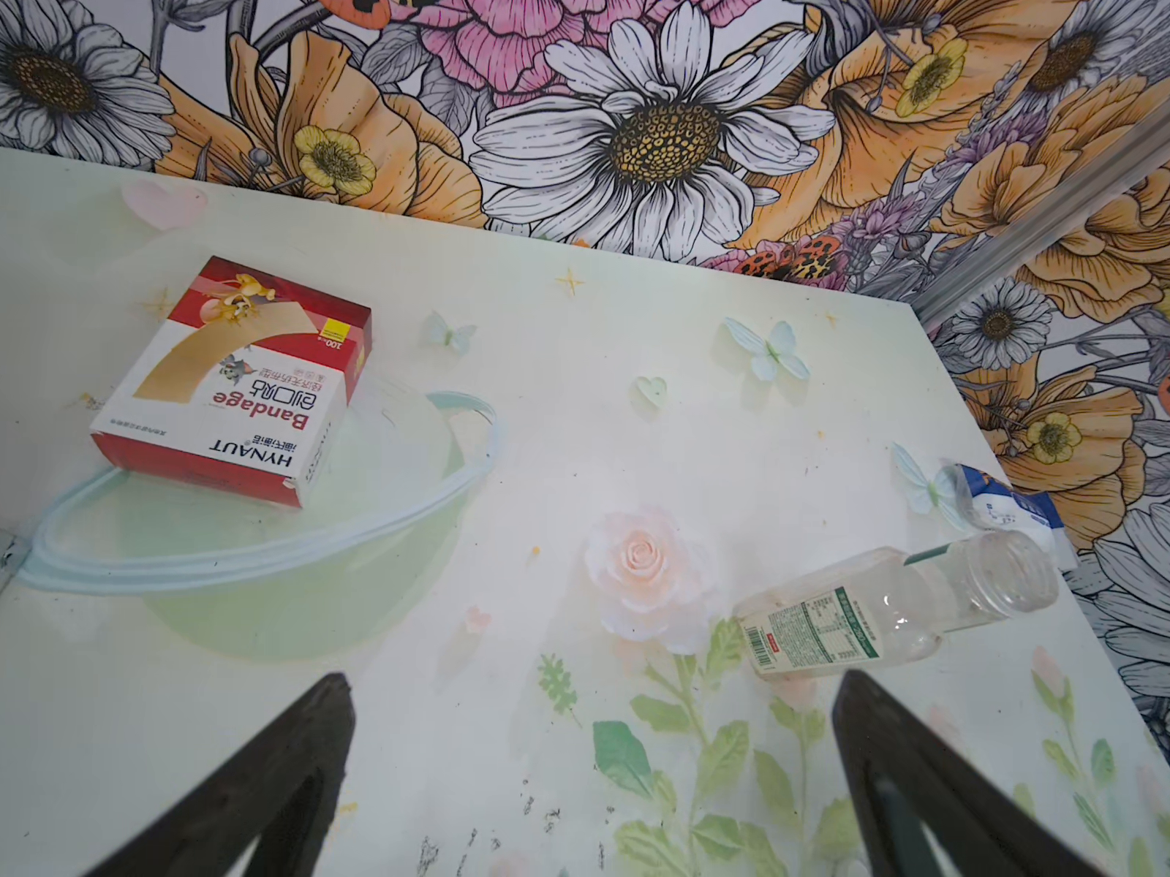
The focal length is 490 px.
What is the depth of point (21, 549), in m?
0.258
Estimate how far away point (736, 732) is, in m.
0.360
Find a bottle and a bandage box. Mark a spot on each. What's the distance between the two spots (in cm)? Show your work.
Bottle: pixel (866, 613), depth: about 29.4 cm
Bandage box: pixel (222, 412), depth: about 28.7 cm
Difference in the image plane: about 39.5 cm
Depth difference = 29.4 - 28.7 = 0.7 cm
Distance = sqrt(difference in the image plane^2 + depth difference^2) = sqrt(39.5^2 + 0.7^2) = 39.5 cm
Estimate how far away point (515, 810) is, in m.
0.288
